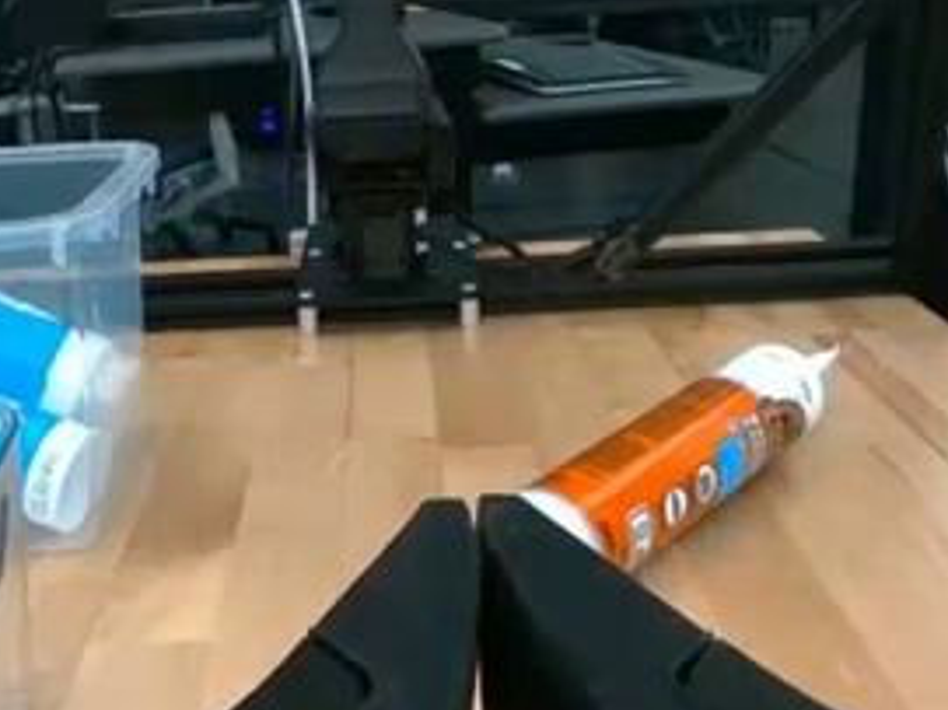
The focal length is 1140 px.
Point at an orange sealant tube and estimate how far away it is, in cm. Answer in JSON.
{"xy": [631, 494], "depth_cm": 44.1}
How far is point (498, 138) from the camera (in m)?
1.25
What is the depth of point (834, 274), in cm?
79.9
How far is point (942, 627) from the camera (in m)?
0.42
